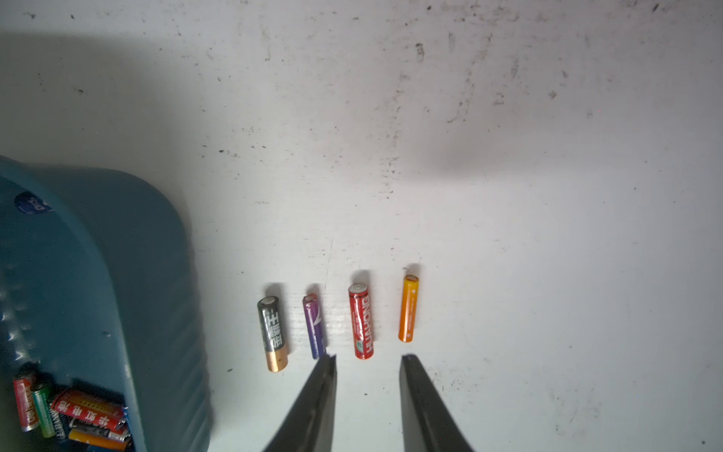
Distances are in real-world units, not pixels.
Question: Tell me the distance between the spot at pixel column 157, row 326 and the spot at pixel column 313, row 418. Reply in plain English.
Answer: As the crow flies, the spot at pixel column 157, row 326 to the spot at pixel column 313, row 418 is 119 millimetres.

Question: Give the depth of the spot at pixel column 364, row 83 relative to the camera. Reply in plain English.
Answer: Looking through the camera, the spot at pixel column 364, row 83 is about 147 millimetres away.

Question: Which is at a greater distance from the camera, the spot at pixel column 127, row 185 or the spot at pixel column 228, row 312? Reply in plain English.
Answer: Between the spot at pixel column 228, row 312 and the spot at pixel column 127, row 185, the one that lies farther from the camera is the spot at pixel column 228, row 312.

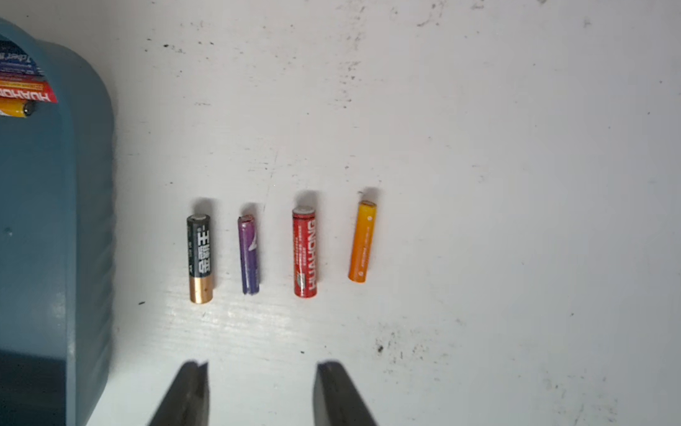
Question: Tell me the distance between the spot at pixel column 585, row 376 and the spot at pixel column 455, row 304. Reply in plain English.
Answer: As the crow flies, the spot at pixel column 585, row 376 to the spot at pixel column 455, row 304 is 83 millimetres.

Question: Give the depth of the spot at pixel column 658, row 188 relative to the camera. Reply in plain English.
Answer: Looking through the camera, the spot at pixel column 658, row 188 is about 261 millimetres away.

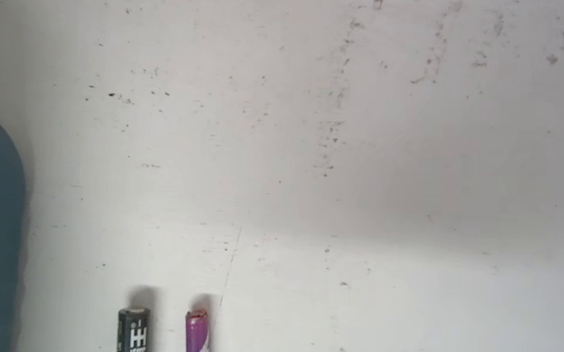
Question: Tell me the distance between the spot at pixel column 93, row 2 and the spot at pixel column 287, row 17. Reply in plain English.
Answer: As the crow flies, the spot at pixel column 93, row 2 to the spot at pixel column 287, row 17 is 93 millimetres.

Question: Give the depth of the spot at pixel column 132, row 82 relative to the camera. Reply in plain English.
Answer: Looking through the camera, the spot at pixel column 132, row 82 is about 184 millimetres away.

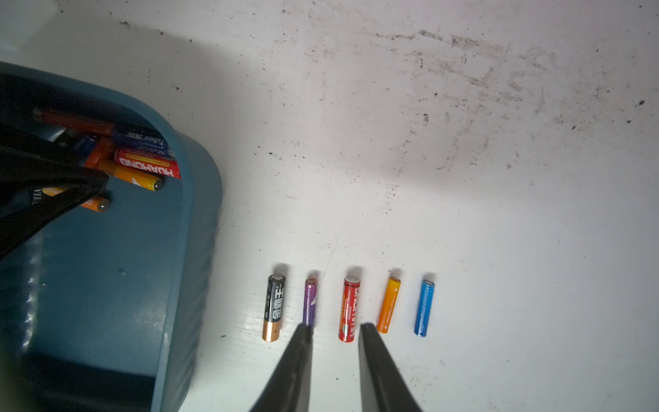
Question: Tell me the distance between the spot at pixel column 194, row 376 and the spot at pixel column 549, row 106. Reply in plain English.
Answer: As the crow flies, the spot at pixel column 194, row 376 to the spot at pixel column 549, row 106 is 366 millimetres.

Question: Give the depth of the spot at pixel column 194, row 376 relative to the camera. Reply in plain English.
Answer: Looking through the camera, the spot at pixel column 194, row 376 is about 197 millimetres away.

